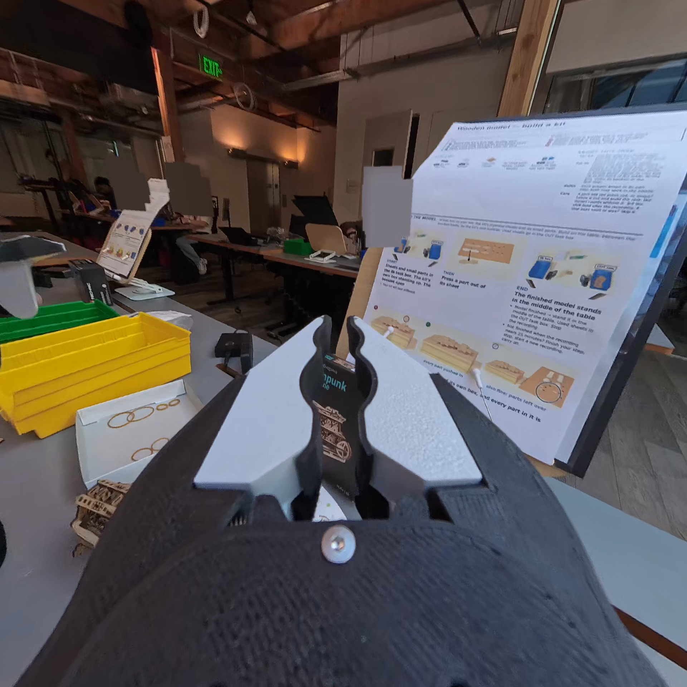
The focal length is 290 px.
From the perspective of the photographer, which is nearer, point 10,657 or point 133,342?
point 10,657

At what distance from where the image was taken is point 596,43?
2.548 metres

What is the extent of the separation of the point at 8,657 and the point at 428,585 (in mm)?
441

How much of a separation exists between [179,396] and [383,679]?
657 millimetres

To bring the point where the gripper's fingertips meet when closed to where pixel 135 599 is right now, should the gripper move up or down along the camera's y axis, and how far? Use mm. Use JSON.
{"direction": "down", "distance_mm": 52}

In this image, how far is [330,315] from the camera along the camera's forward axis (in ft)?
8.215

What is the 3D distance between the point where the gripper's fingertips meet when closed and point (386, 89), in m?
5.492

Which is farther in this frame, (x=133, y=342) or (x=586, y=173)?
(x=133, y=342)

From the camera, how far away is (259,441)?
2.88 inches

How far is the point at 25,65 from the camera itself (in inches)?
185.42

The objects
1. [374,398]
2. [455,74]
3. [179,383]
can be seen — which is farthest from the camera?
[455,74]

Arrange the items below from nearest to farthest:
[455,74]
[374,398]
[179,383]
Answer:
[374,398] < [179,383] < [455,74]

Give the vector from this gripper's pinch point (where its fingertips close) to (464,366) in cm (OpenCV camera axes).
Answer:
(15.4, 4.3, 20.9)

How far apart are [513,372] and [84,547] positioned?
51.2 centimetres

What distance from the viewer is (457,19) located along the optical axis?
341.7cm

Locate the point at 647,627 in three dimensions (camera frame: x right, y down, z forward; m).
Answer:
(0.316, 0.295, 0.300)

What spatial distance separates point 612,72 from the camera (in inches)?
103.32

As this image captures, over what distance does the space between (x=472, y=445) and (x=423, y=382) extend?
25mm

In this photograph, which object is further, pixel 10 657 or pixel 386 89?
pixel 386 89

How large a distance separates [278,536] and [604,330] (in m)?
0.360

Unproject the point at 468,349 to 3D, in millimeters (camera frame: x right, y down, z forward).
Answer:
(156, 8, 359)

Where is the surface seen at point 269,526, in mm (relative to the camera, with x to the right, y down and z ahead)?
(-14, 34, 53)

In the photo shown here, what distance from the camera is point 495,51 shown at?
333.9 centimetres

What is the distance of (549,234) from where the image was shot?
0.313 meters

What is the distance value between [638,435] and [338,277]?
2.113m

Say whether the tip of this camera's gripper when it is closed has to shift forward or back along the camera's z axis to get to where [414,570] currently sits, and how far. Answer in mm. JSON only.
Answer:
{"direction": "back", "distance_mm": 106}

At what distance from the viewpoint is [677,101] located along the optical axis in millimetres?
2595
